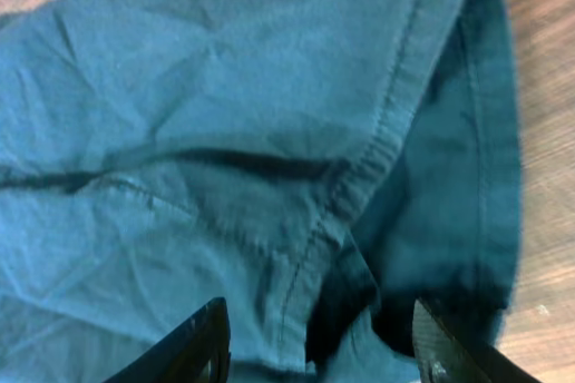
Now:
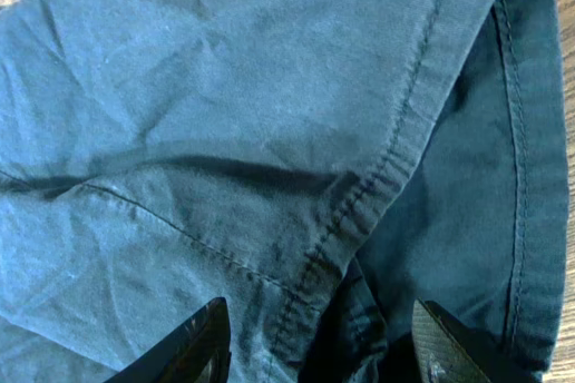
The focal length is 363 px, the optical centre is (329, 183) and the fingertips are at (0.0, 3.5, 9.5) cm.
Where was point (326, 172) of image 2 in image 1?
[322, 159]
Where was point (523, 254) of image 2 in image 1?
[487, 221]
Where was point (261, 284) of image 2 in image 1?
[271, 258]
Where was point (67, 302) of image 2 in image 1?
[93, 284]
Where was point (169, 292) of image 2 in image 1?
[190, 269]
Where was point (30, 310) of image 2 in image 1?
[59, 293]
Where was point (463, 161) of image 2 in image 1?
[434, 145]
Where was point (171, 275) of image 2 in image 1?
[190, 254]
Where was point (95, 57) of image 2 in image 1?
[107, 63]
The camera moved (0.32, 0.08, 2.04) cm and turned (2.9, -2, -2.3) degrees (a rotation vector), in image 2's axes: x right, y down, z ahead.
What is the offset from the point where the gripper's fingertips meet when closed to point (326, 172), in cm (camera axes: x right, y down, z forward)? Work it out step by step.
Match in image 1: (322, 159)
Lens distortion: small
Corrected for the turn = (322, 159) rotated by (-2.9, 2, 2.3) degrees = (335, 177)
Shift in x = 335 − 326 = 9 px, too small to triangulate
Depth ≈ 11.8 cm
Right of the camera = (x − centre x) × depth ÷ focal length = (326 − 329) × 11.8 ÷ 363 = -0.1 cm
Down from the camera = (y − centre y) × depth ÷ focal length = (172 − 183) × 11.8 ÷ 363 = -0.4 cm
Offset = (right, down, depth) − fingertips = (-0.1, -0.4, 11.8) − (0.0, 3.5, 9.5) = (-0.1, -3.9, 2.3) cm
Would the fingertips close on that exact spot? no
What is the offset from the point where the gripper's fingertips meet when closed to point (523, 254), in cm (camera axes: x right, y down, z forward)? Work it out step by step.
Match in image 1: (487, 221)
Lens distortion: small
Corrected for the turn = (487, 221) rotated by (-2.9, 2, 2.3) degrees = (501, 247)
Shift in x = 501 − 523 = -22 px
Pixels from centre = 501 − 329 = 172 px
Depth = (focal length × move right − pixels from centre × move ahead) ÷ shift = (363 × 0.32 − 172 × 2.04) ÷ (-22) = (116.16 − 350.88) ÷ (-22) = -234.72 ÷ (-22) = 10.7 cm
Right of the camera = (x − centre x) × depth ÷ focal length = (523 − 329) × 10.7 ÷ 363 = 5.7 cm
Down from the camera = (y − centre y) × depth ÷ focal length = (254 − 183) × 10.7 ÷ 363 = 2.1 cm
Offset = (right, down, depth) − fingertips = (5.7, 2.1, 10.7) − (0.0, 3.5, 9.5) = (5.7, -1.4, 1.2) cm
Would the fingertips close on that exact spot? no
